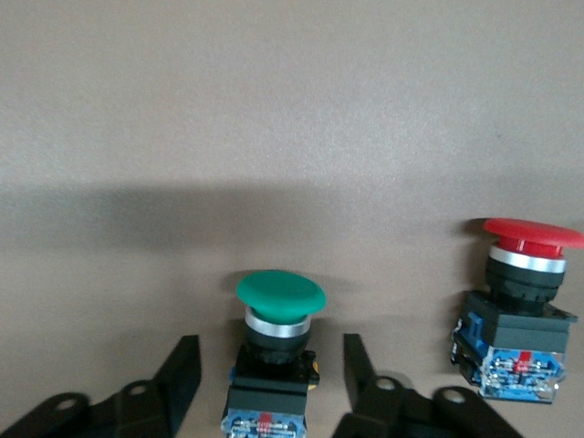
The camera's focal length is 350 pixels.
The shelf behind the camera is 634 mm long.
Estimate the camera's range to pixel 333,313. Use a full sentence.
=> From the viewpoint of this photo, pixel 333,313 is 0.171 meters away.
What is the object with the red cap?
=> It is a mushroom-head push button.
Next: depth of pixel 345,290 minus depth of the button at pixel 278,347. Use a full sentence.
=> In this image, pixel 345,290 is behind the button at pixel 278,347 by roughly 0.027 meters.
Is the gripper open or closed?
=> The gripper is open.
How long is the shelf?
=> The shelf is 634 mm long.
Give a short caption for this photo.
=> Two mushroom-head push buttons lie on a plain pale surface near a black gripper.
